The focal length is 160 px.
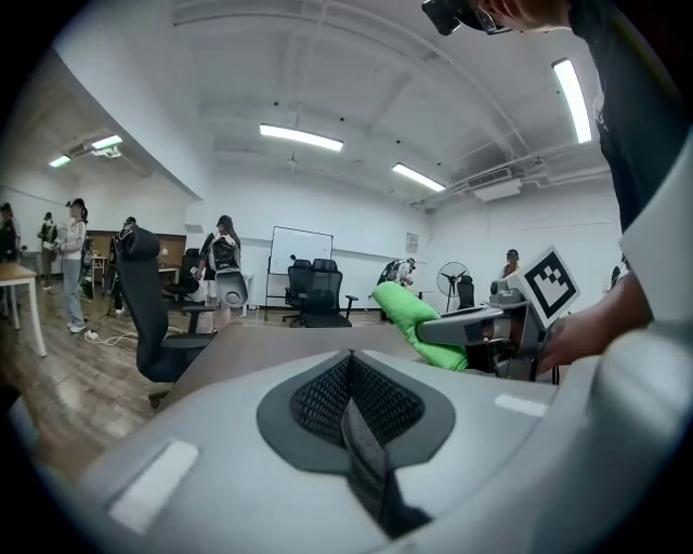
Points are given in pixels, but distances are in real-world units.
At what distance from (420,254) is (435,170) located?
2.317m

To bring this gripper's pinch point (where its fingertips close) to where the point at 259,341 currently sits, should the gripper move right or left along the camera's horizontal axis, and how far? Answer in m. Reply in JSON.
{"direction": "left", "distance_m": 0.318}

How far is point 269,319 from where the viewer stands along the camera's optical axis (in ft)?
8.765

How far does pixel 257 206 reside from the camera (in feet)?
9.600

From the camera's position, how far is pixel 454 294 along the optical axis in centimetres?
326.2

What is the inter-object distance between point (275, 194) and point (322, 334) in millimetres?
3367

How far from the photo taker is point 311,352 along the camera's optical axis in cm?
49.1

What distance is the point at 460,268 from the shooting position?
10.724 feet

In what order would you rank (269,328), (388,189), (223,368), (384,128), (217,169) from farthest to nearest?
1. (388,189)
2. (217,169)
3. (384,128)
4. (269,328)
5. (223,368)

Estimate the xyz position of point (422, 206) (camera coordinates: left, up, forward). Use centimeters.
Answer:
(-211.5, 190.1, 426.6)

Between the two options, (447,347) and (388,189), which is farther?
(388,189)

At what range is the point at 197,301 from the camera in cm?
246.2

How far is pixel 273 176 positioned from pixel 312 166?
33.76 inches

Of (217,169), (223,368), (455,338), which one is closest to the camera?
(455,338)

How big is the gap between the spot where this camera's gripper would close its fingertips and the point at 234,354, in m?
0.477

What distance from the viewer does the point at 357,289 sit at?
152.78 inches

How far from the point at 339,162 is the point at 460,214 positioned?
321.2cm

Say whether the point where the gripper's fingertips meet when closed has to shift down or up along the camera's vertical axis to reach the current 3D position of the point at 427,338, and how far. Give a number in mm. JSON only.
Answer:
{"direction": "down", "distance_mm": 24}

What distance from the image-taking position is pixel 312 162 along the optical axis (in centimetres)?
304.1

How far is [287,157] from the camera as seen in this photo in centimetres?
279.7

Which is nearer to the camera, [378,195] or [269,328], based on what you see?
[269,328]

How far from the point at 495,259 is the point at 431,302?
2008mm

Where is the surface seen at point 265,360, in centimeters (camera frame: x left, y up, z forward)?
(23.5, -25.1, 39.8)

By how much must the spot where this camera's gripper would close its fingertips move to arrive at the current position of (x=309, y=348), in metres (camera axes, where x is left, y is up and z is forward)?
(0.142, -0.205, 0.400)

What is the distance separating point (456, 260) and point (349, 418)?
14.579ft

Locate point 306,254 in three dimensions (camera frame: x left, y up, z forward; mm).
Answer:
(815, 339, 3096)
